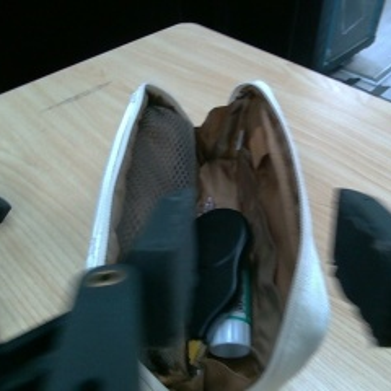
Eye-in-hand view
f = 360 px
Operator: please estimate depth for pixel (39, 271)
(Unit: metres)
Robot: 0.279 m.
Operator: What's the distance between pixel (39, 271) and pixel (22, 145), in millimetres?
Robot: 164 mm.
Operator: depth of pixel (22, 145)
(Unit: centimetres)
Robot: 38.5 cm.
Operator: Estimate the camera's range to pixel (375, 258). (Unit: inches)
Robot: 2.8 in.
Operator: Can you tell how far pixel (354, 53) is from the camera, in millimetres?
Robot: 1650 mm.
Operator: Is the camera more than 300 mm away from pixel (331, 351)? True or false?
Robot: False.
